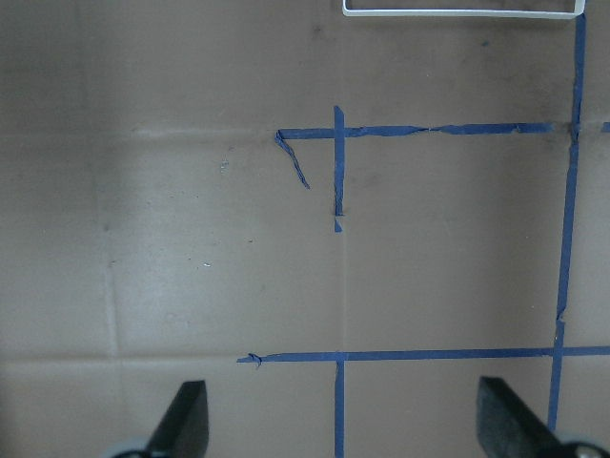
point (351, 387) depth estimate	49 cm
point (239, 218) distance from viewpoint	46 cm
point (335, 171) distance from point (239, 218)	11 cm
